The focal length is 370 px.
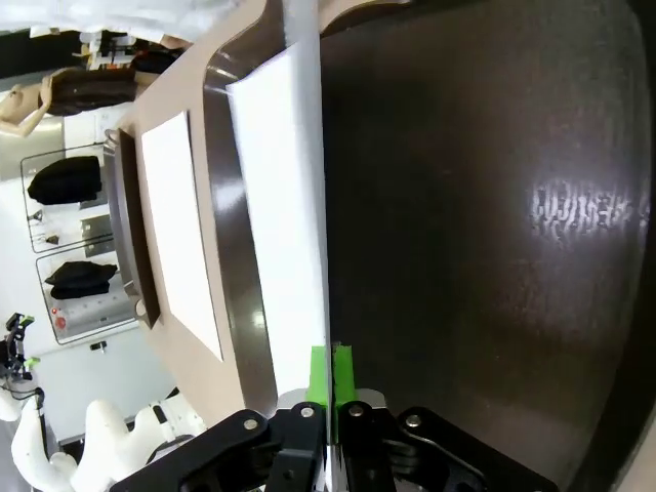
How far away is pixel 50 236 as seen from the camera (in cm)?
323.4

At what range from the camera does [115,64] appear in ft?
7.564

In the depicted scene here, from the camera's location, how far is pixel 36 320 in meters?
3.250

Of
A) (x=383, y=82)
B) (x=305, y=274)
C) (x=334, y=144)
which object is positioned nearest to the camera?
(x=383, y=82)

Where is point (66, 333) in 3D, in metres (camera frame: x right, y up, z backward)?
(-3.123, -0.936, -3.541)

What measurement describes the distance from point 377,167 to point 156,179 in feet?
1.402

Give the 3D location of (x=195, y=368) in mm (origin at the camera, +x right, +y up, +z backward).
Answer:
(-217, -184, -555)

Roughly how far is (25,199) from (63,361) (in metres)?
1.973

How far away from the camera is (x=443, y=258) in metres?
0.153

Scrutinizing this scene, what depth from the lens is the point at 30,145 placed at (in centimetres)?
284.7

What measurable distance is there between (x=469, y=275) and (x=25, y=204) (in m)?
4.366

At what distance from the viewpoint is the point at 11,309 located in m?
3.018

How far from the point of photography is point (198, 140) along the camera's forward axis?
0.341 metres

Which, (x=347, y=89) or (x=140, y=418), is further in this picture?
(x=140, y=418)

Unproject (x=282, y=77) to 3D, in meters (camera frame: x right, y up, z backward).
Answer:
(-0.028, 0.106, -0.204)

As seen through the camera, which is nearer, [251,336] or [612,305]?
[612,305]

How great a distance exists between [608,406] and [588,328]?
1.32 inches

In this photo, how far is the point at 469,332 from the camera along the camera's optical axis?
0.490 feet

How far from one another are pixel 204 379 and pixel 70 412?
15.691ft

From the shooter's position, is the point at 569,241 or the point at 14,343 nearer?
the point at 569,241

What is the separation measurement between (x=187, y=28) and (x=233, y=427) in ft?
1.736

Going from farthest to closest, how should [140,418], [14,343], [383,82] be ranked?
[140,418] > [14,343] > [383,82]

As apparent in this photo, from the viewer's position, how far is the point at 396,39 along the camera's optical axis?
0.466 ft
